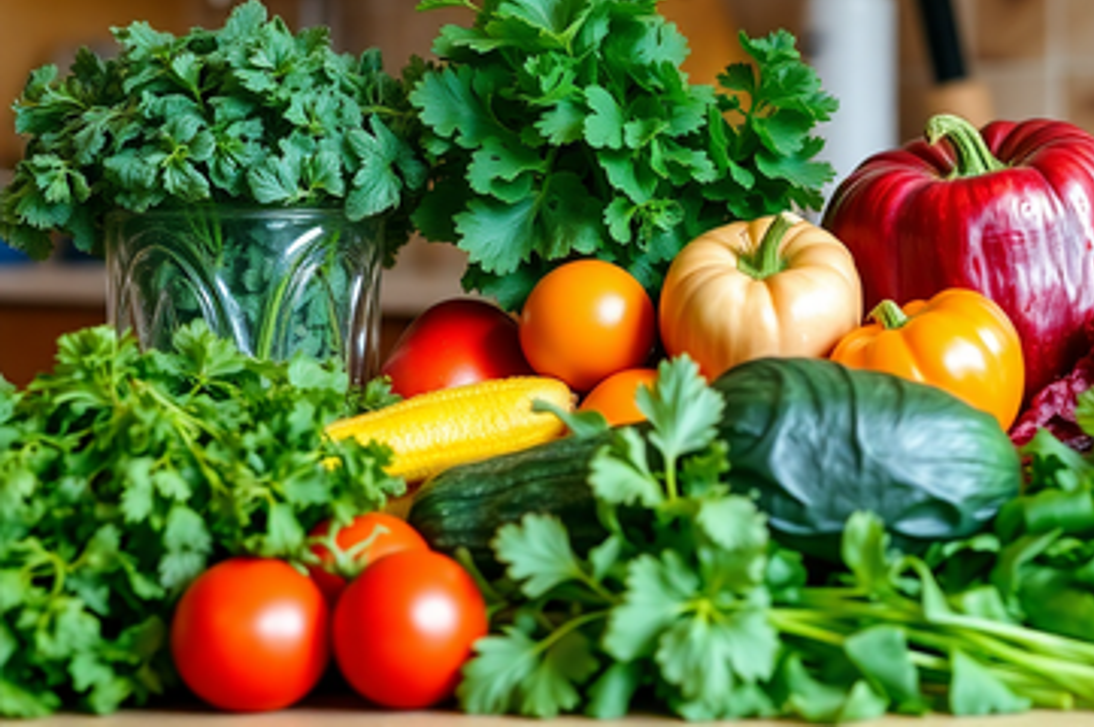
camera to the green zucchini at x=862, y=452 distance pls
967mm
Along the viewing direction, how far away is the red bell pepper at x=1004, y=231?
1178mm
